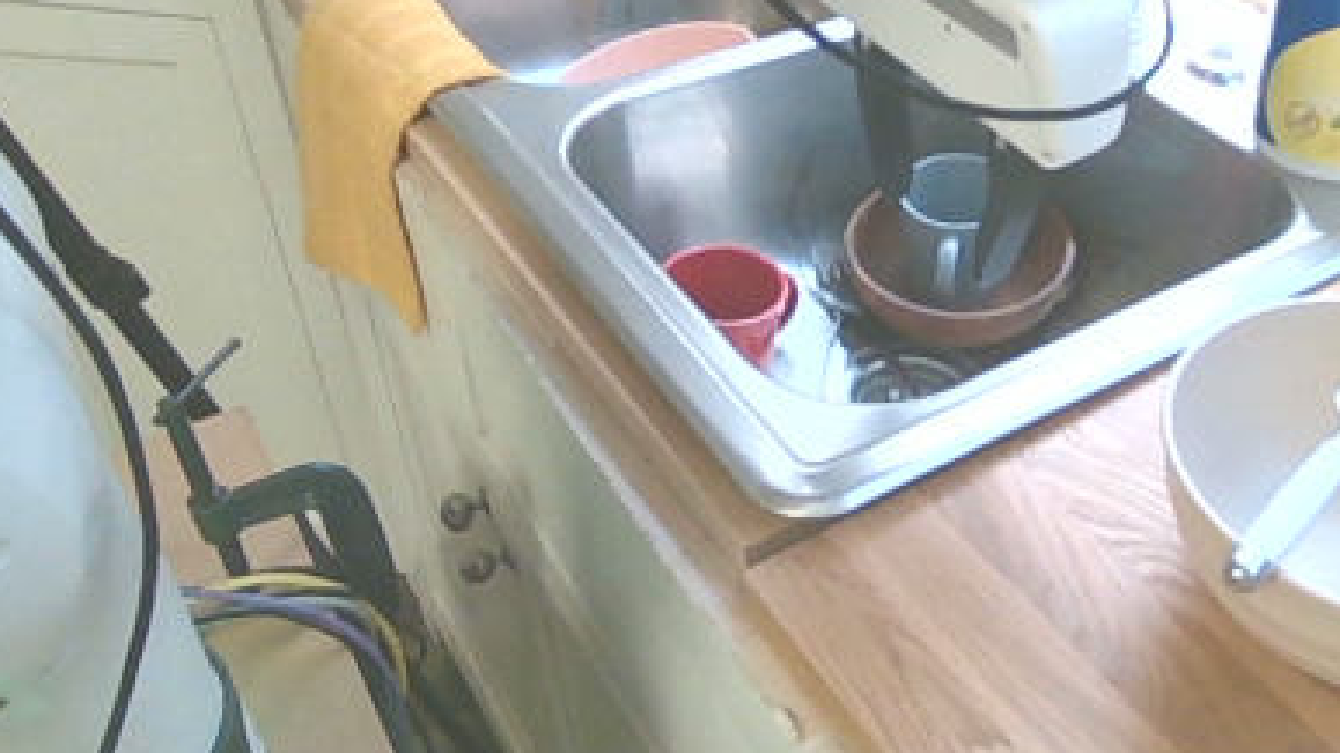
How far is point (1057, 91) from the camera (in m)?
0.535
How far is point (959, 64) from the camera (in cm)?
59.3
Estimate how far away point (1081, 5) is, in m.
0.527
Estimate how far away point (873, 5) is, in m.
0.641
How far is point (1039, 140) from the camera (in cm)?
56.0
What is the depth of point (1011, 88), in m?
0.565
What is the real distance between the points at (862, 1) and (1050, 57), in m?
0.147
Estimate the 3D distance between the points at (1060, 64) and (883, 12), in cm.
13.1
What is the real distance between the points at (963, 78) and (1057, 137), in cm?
6.4
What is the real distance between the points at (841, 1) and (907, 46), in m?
0.058
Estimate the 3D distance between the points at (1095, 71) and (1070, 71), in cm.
1.3
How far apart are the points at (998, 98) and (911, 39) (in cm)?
6.5
